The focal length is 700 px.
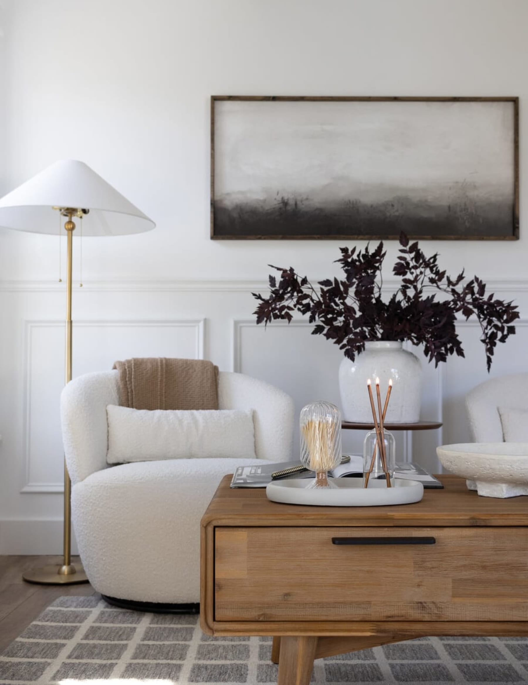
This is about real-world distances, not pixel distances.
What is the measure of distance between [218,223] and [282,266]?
35 cm

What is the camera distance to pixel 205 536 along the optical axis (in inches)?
48.6

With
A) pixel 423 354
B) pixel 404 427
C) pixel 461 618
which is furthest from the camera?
pixel 423 354

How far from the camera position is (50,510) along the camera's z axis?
312 centimetres

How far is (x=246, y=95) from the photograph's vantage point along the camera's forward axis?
320 centimetres

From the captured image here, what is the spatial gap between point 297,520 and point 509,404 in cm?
162

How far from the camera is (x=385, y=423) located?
2469mm

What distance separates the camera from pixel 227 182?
3188mm

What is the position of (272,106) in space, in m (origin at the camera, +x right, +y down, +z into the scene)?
(0.04, -1.07, 3.19)

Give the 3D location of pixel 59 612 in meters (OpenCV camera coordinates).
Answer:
(-0.64, 0.84, 2.19)

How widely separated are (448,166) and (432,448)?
1284 millimetres

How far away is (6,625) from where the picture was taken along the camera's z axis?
209cm

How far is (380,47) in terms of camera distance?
322 cm

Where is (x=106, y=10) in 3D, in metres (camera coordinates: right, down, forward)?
(-0.72, -1.52, 3.22)

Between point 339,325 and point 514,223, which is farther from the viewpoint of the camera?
point 514,223

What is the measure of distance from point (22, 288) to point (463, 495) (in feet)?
7.69

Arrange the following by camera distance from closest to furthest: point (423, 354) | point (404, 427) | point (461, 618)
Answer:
point (461, 618), point (404, 427), point (423, 354)

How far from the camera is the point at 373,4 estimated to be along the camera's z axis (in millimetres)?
3221

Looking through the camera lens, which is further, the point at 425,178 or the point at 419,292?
the point at 425,178

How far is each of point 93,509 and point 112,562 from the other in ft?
0.58

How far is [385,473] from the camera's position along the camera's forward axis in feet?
4.58

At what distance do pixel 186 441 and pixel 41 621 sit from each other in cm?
73

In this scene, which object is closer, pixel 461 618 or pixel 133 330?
pixel 461 618
